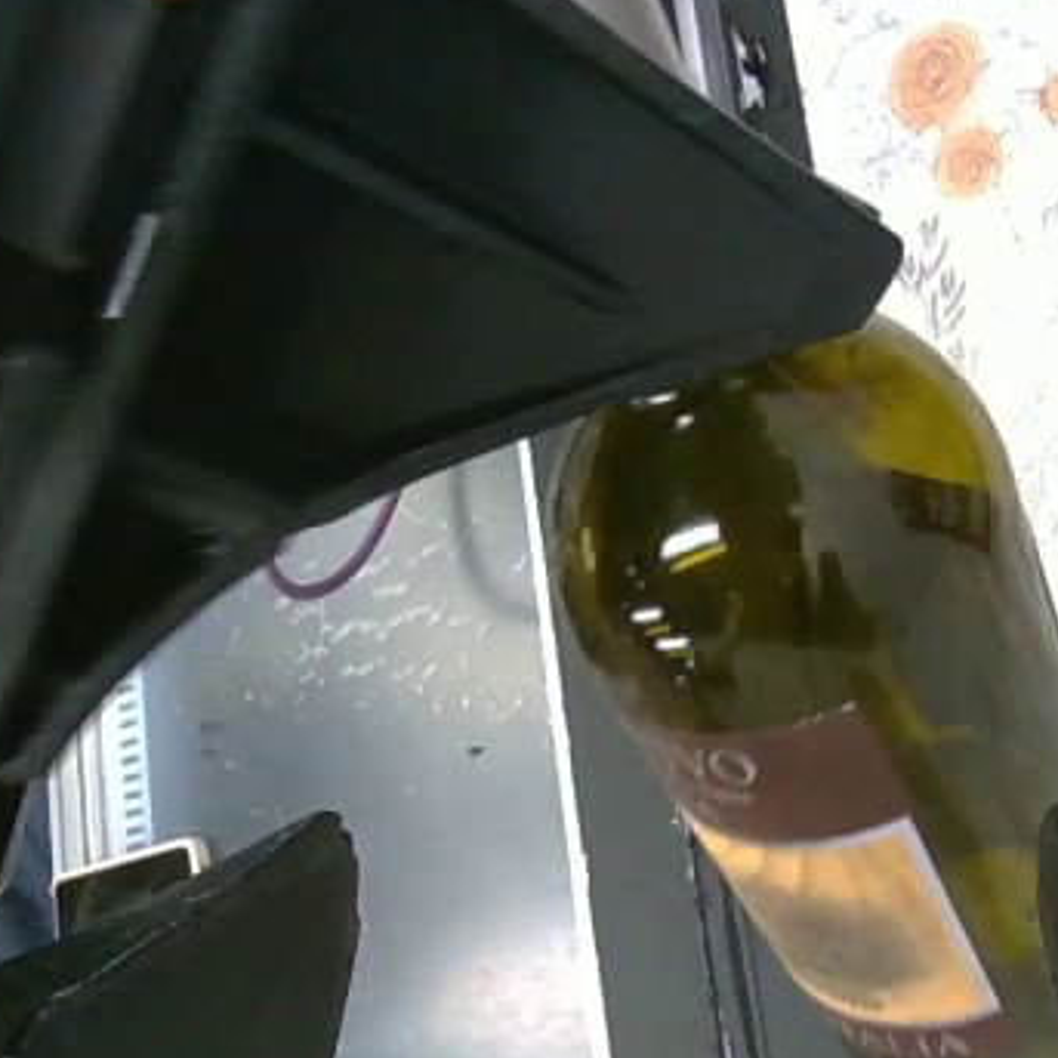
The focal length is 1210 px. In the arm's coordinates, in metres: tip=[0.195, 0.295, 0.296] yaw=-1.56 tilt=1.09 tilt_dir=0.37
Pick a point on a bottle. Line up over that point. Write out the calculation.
Bottle: at (800, 575)
Spot straight below the gripper: (852, 840)
Offset right in the image ≈ 0.009 m (as if seen from straight overhead; perspective puts the point's pixel left of the landing spot)
Offset up in the image ≈ 0.035 m
Image right, in the arm's axes = (cos(yaw), sin(yaw)) = (cos(-1.56), sin(-1.56)) = (0.011, -1.000)
Image up, in the arm's axes = (-sin(yaw), cos(yaw)) = (1.000, 0.011)
Move = offset right · image right + offset up · image up = 0.009 · (0.011, -1.000) + 0.035 · (1.000, 0.011) = (0.035, -0.009) m
New position = tip + move = (0.195, 0.295) + (0.035, -0.009) = (0.230, 0.286) m
Length of the move = √(0.035² + (-0.009)²) = 0.036 m
Lined up to begin with (within 0.02 m)? 0.036 ≥ 0.02, so no
